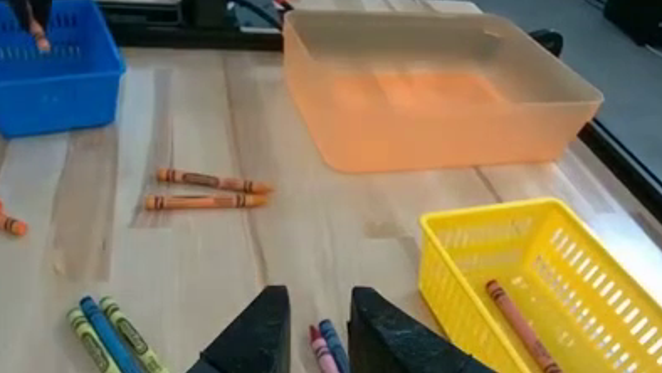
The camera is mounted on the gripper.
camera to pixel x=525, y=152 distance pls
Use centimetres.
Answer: Approximately 51.4 cm.
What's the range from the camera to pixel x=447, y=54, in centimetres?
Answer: I'd estimate 64.7 cm.
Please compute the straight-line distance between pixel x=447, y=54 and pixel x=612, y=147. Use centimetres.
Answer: About 20.0 cm.
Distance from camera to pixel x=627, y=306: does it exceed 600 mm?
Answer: No
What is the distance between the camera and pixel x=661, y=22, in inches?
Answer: It's about 131.9 in away.
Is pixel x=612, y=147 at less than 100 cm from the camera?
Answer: Yes
